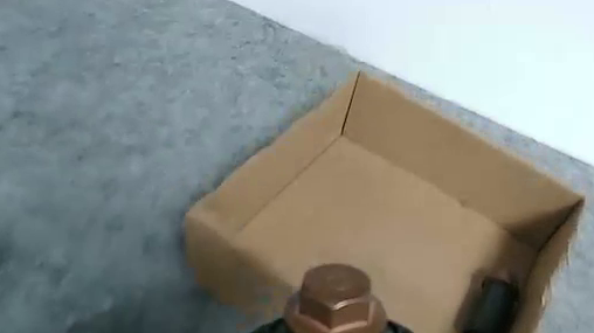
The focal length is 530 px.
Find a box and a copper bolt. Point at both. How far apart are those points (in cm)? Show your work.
Box: pixel (375, 184), depth ≈ 33.0 cm
Copper bolt: pixel (333, 312), depth ≈ 10.4 cm
Offset across the image ≈ 4.8 cm
Depth offset = 33.0 − 10.4 = 22.6 cm
Straight-line distance = √(offset across the image² + depth offset²) = √(4.8² + 22.6²) = 23.1 cm
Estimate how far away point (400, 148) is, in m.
0.33
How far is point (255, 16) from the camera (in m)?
0.43
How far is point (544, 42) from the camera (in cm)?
35.4
